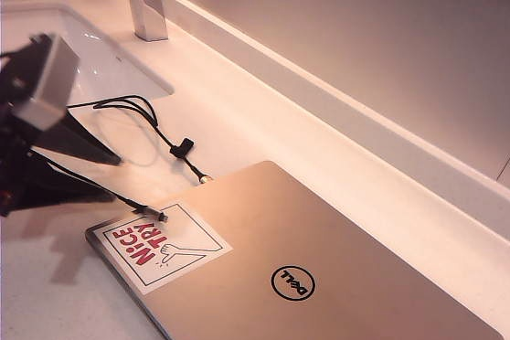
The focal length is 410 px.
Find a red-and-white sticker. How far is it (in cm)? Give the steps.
Location: (155, 251)
Endpoints: (119, 263), (203, 220)
Apparent size = √((203 − 119)² + (263 − 220)²) = 94 px
True size ≈ 8.7 cm
Distance from the camera = focal length × true size / apparent size = 410 × 8.7 / 94 = 37.9 cm
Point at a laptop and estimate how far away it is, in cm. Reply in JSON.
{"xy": [257, 273], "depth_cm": 37.7}
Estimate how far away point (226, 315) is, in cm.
33.9
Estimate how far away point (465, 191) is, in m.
0.527
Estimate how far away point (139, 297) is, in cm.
33.8
